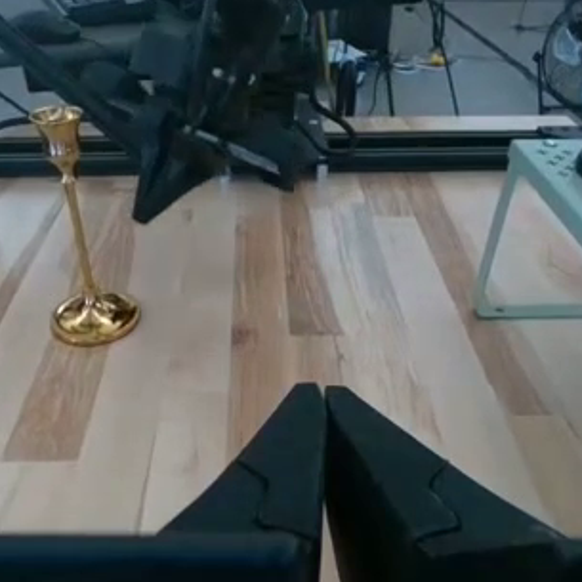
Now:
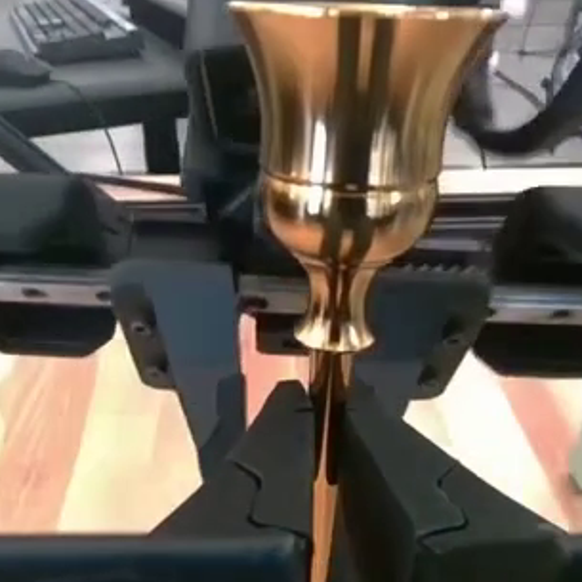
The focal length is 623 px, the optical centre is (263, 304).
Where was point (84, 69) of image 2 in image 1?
[108, 30]
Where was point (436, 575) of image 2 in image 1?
on the gripper
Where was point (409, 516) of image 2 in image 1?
on the gripper
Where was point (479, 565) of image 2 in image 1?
on the gripper
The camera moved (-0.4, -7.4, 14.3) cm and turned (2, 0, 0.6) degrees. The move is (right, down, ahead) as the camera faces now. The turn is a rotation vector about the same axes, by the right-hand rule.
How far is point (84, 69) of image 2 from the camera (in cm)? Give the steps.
Match in image 1: (108, 30)
Lens distortion: small
Without the rotation = (108, 30) rotated by (-2, 0, -0.6) degrees = (108, 57)
Parallax in x = 108 - 84 = 24 px
Pixels from centre = 108 - 263 = -155 px
Depth = (focal length * move right - pixels from centre * move ahead) / parallax = (623 * (-0.4) - (-155) * 14.3) / 24 = (-249.2 - (-2216.5)) / 24 = 1967.3 / 24 = 82.0 cm
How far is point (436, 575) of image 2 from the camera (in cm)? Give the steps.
Match in image 1: it moves with the camera, so can't triangulate
Estimated depth ~ 5.4 cm
